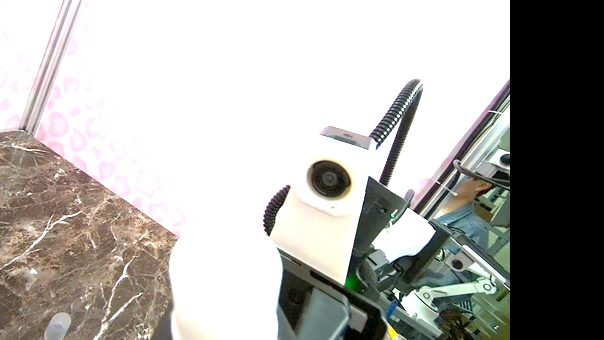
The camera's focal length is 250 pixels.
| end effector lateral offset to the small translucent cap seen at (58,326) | left 47 millimetres |
